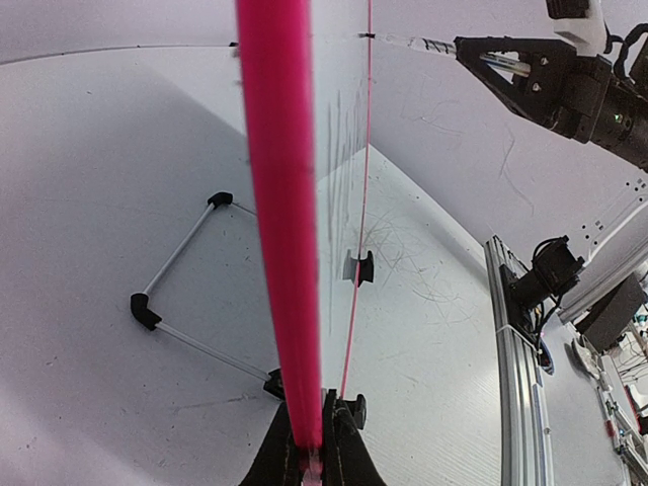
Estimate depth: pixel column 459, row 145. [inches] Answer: About 26.1 in.
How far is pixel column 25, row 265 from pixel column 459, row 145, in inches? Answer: About 28.5 in.
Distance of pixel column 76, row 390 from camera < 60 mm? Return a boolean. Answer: False
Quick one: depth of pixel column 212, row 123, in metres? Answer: About 0.407 m.
